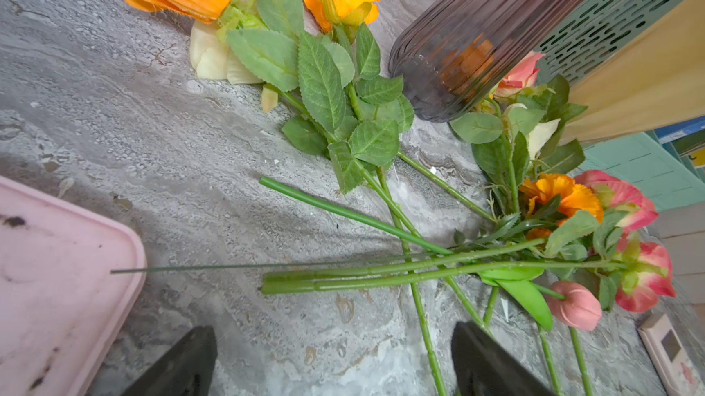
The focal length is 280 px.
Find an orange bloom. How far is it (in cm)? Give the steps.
Position in the image: (579, 198)
Edges: (560, 211), (564, 174)
Apparent size = √((564 − 560)² + (211 − 174)²) = 37 px
Real size ≈ 3.3 cm
Distance = focal length × real size / apparent size = 280 × 3.3 / 37 = 25.0 cm
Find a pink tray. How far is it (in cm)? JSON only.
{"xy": [39, 305], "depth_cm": 9.3}
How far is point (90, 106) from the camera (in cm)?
14.8
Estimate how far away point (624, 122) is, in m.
0.296
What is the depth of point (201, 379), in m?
0.085
